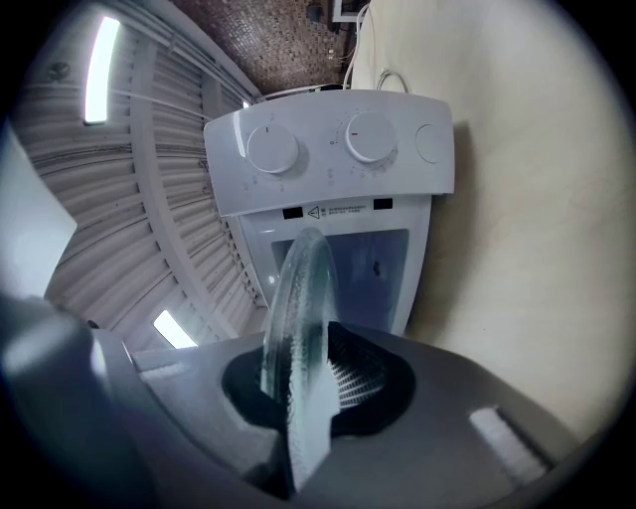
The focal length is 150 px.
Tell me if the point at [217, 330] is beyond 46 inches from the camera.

yes

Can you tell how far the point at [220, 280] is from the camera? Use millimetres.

2288

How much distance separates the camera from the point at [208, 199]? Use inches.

82.9

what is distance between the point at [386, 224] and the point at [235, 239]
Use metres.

3.191

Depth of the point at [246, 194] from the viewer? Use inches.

4.9

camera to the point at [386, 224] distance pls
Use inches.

7.0

